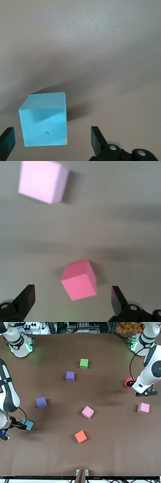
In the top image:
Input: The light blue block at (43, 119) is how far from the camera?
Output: Roughly 17.0 cm.
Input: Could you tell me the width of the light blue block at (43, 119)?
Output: Roughly 6.2 cm.
